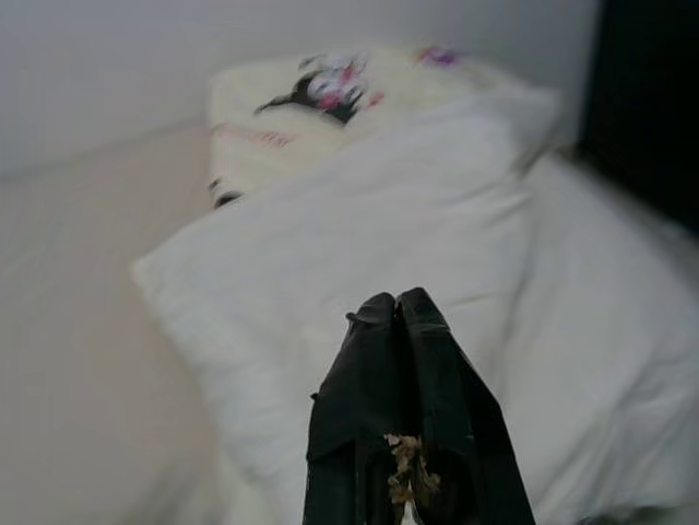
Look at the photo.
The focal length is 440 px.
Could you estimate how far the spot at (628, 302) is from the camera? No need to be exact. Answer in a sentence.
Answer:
Its depth is about 18 inches.
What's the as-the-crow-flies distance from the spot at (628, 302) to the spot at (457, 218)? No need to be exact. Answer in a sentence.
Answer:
They're about 8 inches apart.
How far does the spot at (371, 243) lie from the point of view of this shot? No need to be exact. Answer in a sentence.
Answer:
I'd estimate 21 inches.
